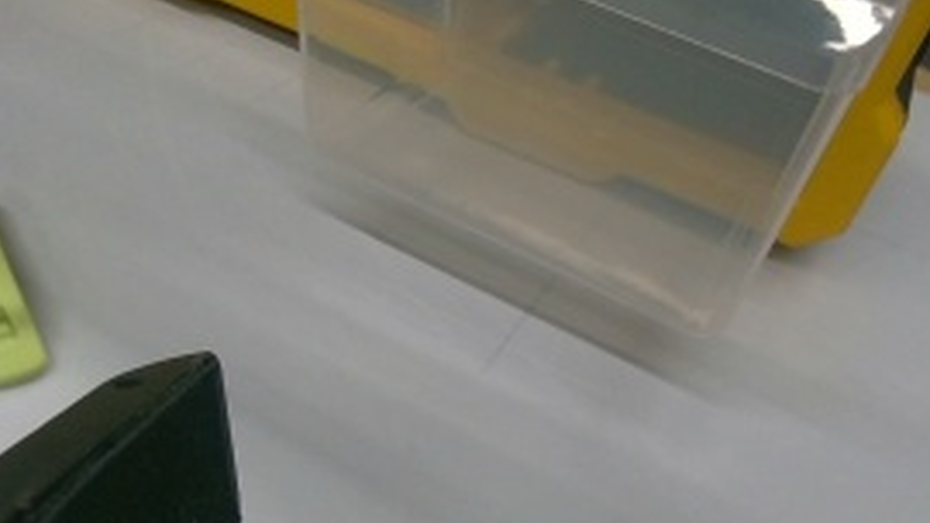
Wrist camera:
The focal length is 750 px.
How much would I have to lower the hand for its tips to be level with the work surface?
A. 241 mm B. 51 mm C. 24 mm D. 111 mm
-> B. 51 mm
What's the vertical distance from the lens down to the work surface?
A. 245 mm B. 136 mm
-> B. 136 mm
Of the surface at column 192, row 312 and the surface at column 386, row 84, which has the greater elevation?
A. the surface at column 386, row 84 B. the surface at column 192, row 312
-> A. the surface at column 386, row 84
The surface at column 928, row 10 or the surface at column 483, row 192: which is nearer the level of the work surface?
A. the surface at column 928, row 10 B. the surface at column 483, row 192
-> B. the surface at column 483, row 192
